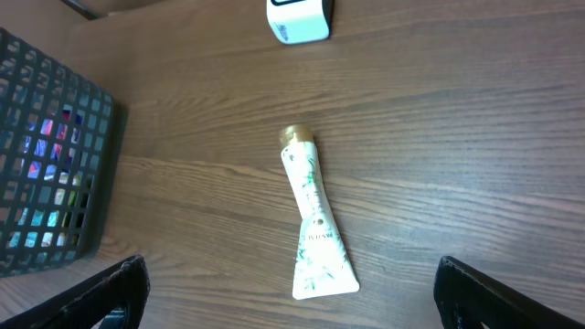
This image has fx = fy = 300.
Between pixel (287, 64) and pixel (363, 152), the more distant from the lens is pixel (287, 64).
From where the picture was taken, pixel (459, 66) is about 36 cm away.
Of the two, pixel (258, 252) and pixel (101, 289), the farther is pixel (258, 252).
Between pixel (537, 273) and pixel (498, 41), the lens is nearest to pixel (537, 273).
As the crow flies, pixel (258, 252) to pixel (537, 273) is 31 cm.
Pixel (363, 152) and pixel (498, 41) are 20 cm apart.
